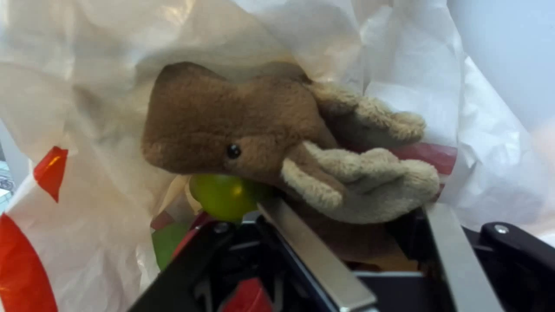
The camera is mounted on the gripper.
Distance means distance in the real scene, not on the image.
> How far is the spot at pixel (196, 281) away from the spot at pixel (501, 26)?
7.2 in
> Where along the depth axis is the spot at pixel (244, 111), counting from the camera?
4.4 in
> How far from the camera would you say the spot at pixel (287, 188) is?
4.6 in
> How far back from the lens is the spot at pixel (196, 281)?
3.4 in
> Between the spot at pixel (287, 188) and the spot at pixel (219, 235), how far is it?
1.1 in
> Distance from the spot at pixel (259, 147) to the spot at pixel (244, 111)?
0.6 in
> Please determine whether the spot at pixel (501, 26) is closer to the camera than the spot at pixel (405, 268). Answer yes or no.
No
